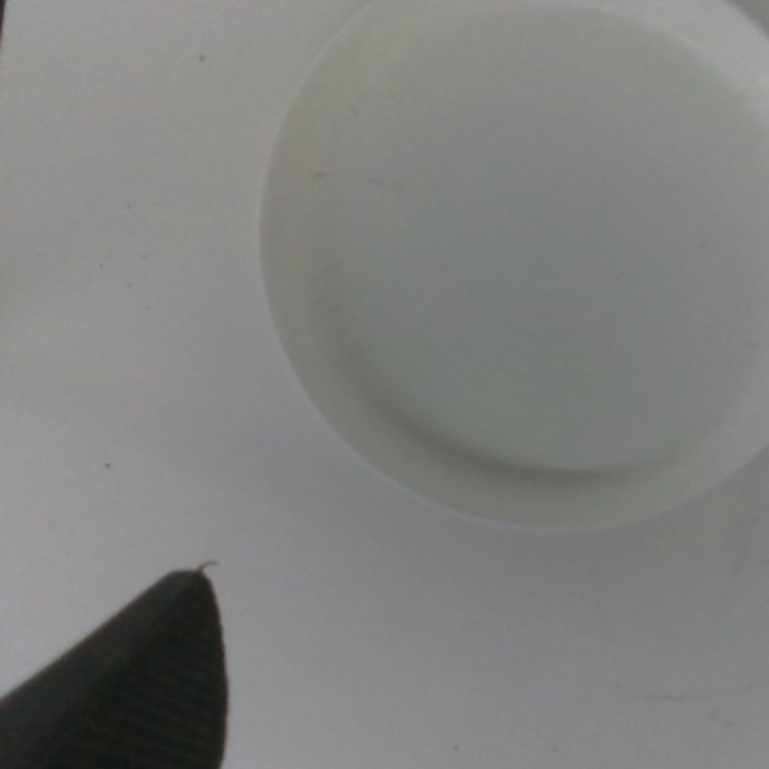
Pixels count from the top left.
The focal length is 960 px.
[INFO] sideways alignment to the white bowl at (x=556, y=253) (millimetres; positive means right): 19
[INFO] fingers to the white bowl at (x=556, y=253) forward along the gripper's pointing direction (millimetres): 207
